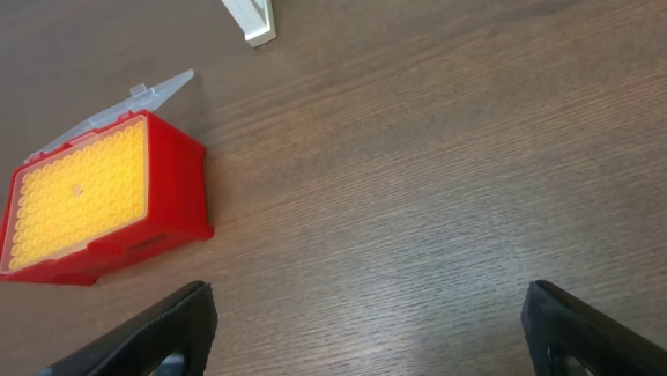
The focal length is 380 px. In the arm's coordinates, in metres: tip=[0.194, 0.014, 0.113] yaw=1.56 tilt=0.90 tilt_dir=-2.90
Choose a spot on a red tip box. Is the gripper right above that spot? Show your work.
Red tip box: at (98, 201)
Going straight down, the gripper lands at: (438, 303)
Error right in the image: about -0.211 m
Error up in the image: about 0.058 m
Image right, in the arm's axes = (cos(yaw), sin(yaw)) = (cos(1.56), sin(1.56)) = (0.011, 1.000)
Image up, in the arm's axes = (-sin(yaw), cos(yaw)) = (-1.000, 0.011)
Move = error right * image right + error up * image up = -0.211 * (0.011, 1.000) + 0.058 * (-1.000, 0.011) = (-0.060, -0.210) m
Goal = tip + move = (0.194, 0.014) + (-0.060, -0.210) = (0.134, -0.196) m
Length of the move = sqrt((-0.060)^2 + (-0.210)^2) = 0.218 m
Lined up (within 0.02 m)? 0.218 >= 0.02, so no
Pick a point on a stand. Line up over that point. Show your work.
Stand: at (244, 0)
Going straight down, the gripper lands at: (438, 303)
Error right in the image: about -0.141 m
Error up in the image: about 0.230 m
Image right, in the arm's axes = (cos(yaw), sin(yaw)) = (cos(1.56), sin(1.56)) = (0.011, 1.000)
Image up, in the arm's axes = (-sin(yaw), cos(yaw)) = (-1.000, 0.011)
Move = error right * image right + error up * image up = -0.141 * (0.011, 1.000) + 0.230 * (-1.000, 0.011) = (-0.232, -0.138) m
Goal = tip + move = (0.194, 0.014) + (-0.232, -0.138) = (-0.038, -0.124) m
Length of the move = sqrt((-0.232)^2 + (-0.138)^2) = 0.270 m
Lined up before the move (within 0.02 m)? 0.270 >= 0.02, so no
